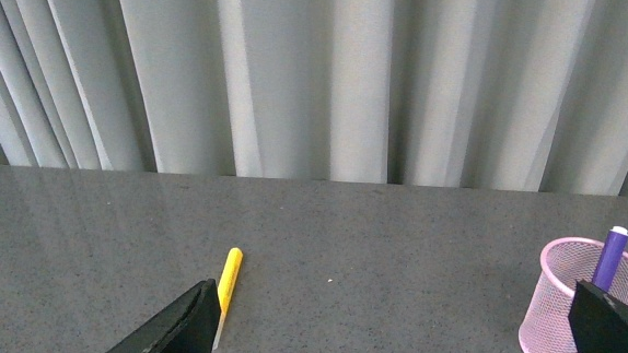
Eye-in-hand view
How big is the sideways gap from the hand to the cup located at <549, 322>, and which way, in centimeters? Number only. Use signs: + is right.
15.8

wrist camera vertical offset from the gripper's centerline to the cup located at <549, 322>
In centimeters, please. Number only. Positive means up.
-19.6

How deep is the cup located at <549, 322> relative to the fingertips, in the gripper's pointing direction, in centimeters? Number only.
18.8

